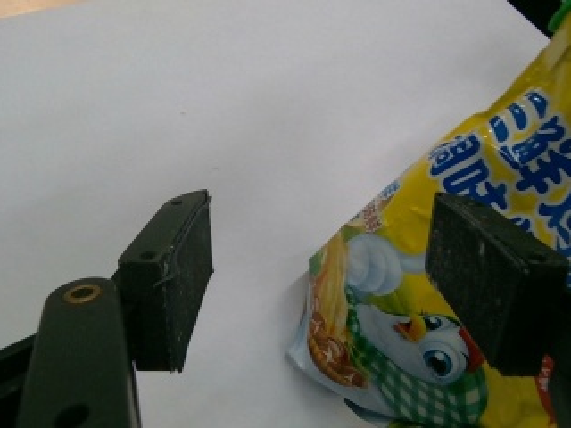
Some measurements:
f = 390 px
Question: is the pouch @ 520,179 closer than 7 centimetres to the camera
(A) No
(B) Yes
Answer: A

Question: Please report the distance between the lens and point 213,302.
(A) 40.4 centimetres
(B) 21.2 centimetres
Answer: B

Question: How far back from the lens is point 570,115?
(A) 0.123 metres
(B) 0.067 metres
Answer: A

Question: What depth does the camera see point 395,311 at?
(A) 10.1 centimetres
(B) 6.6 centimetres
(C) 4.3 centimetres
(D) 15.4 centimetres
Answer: D

